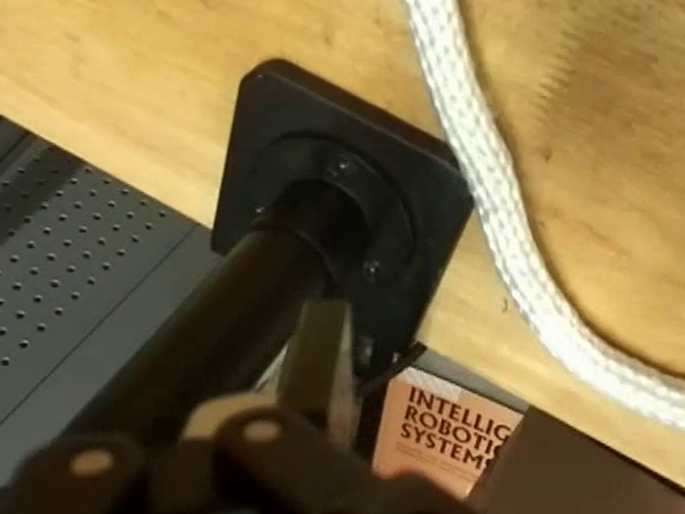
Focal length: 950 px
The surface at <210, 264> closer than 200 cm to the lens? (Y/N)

Y

